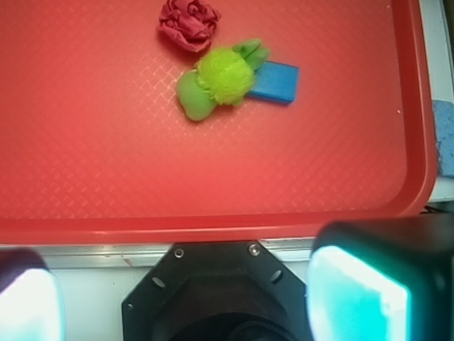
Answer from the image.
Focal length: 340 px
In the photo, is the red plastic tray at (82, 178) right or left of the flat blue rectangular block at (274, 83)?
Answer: Left.
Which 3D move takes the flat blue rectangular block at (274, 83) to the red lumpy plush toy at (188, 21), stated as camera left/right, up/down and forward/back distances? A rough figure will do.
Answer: Left: 7 centimetres / up: 4 centimetres / back: 2 centimetres.
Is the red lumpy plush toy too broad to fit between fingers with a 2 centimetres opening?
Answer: Yes.
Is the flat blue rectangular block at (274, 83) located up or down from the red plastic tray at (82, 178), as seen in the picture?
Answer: Up.
